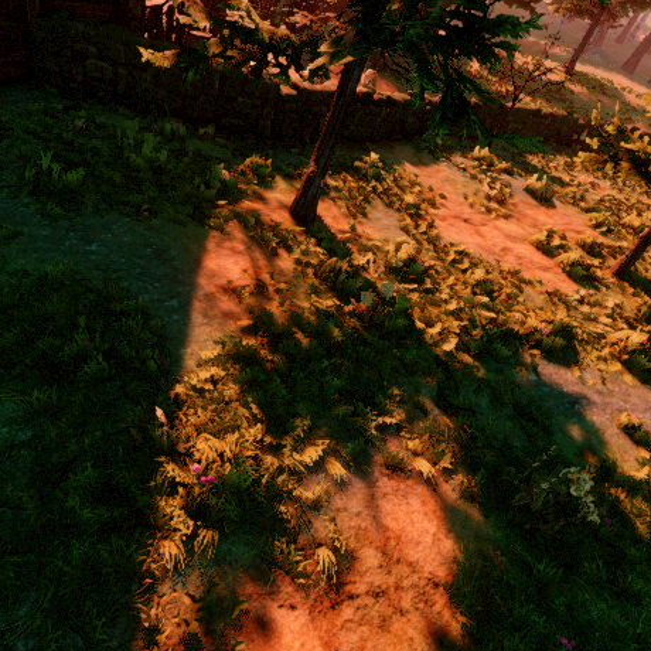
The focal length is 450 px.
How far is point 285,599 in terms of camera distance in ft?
11.1

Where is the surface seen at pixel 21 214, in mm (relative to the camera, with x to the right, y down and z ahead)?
(-3701, -1357, 5183)

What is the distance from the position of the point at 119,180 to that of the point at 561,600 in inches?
273

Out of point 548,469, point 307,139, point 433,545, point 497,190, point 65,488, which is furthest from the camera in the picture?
point 497,190

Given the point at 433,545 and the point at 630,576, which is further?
the point at 630,576

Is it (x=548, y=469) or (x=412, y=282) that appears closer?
(x=548, y=469)

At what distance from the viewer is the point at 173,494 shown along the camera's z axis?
11.7ft

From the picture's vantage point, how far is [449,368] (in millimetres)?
5624

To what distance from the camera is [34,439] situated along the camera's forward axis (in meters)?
3.40

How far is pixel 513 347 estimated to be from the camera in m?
6.19

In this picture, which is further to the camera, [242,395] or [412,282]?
[412,282]

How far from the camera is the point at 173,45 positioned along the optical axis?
7.67 m

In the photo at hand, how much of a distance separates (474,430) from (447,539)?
49.0 inches

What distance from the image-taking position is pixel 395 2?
351 cm

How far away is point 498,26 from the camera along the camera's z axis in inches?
123

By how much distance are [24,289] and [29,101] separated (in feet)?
17.2

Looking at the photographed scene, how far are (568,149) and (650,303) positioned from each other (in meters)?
10.7

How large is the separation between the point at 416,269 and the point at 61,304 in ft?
15.5

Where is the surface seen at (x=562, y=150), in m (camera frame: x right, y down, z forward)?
(8.27, -6.18, 16.09)

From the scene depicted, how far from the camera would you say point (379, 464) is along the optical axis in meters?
4.42

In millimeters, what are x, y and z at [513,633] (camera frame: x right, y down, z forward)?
(1452, 2394, 3854)

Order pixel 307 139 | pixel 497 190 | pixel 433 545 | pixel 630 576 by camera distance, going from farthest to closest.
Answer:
1. pixel 497 190
2. pixel 307 139
3. pixel 630 576
4. pixel 433 545

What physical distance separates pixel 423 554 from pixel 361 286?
3.38 meters
